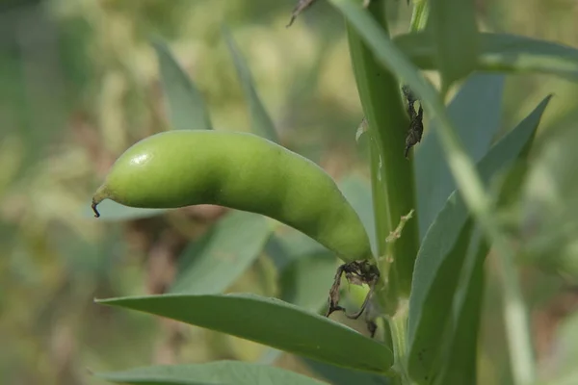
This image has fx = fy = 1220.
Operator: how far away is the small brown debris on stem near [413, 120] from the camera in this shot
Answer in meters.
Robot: 0.344 m, roughly.
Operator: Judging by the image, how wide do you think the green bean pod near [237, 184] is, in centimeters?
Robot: Best guess: 2.1 cm.
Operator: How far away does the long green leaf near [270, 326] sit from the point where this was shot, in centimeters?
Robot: Estimated at 33.1 cm.
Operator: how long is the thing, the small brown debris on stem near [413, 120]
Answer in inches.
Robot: About 0.8 in.
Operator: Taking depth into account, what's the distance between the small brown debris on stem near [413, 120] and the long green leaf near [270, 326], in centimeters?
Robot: About 7.1 cm.
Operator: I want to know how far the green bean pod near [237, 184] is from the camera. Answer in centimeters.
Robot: Around 34.0 cm.
